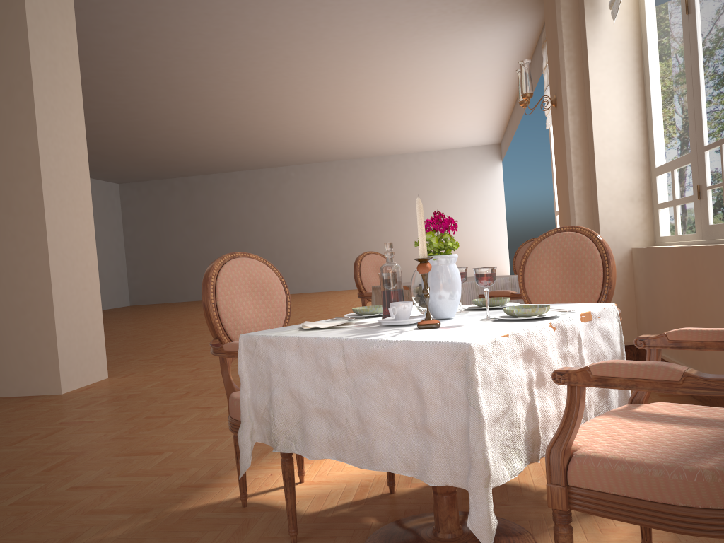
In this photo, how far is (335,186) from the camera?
1938 cm

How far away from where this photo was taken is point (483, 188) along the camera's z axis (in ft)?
61.3

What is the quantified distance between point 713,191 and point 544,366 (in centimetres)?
236

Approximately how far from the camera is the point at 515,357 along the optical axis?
4.50 feet

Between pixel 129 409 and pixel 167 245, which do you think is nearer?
pixel 129 409

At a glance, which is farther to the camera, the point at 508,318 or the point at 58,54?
the point at 58,54

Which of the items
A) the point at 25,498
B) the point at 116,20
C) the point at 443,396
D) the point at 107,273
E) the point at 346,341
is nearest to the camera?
the point at 443,396

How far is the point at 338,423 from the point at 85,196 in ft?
15.4

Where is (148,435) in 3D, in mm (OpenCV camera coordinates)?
(-1167, 854, 3433)

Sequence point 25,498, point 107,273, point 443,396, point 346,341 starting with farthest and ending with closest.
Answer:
point 107,273
point 25,498
point 346,341
point 443,396

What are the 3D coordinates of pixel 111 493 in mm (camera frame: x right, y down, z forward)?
(-1017, 868, 2543)

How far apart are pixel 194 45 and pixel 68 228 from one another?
14.6ft

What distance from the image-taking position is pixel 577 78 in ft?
14.6

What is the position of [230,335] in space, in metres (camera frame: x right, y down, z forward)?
(-0.48, 0.21, 2.29)

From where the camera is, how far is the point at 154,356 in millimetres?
6824

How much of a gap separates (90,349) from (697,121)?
480 centimetres

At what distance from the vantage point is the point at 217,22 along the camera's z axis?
790 cm

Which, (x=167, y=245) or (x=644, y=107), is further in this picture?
(x=167, y=245)

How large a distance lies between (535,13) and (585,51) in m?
4.64

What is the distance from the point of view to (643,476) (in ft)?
3.91

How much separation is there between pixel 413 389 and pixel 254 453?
1785 millimetres

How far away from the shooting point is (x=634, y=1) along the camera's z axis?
421 cm

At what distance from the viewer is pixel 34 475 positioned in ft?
9.40
